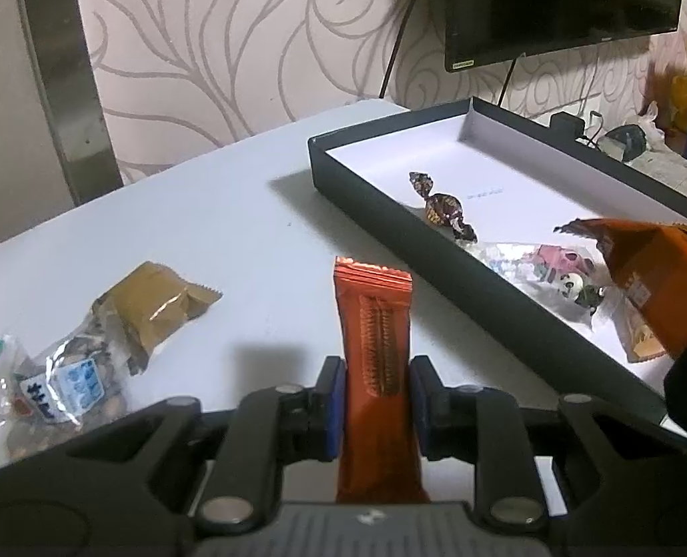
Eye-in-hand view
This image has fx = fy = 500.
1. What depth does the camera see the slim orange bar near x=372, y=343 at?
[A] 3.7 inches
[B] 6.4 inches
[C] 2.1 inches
B
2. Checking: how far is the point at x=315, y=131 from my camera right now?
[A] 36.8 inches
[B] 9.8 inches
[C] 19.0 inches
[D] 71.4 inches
C
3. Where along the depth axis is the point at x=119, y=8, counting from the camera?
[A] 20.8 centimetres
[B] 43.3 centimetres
B
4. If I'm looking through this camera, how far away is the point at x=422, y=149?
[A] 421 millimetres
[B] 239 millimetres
A
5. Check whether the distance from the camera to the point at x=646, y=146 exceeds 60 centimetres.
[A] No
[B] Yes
B
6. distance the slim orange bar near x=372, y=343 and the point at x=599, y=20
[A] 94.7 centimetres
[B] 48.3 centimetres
A
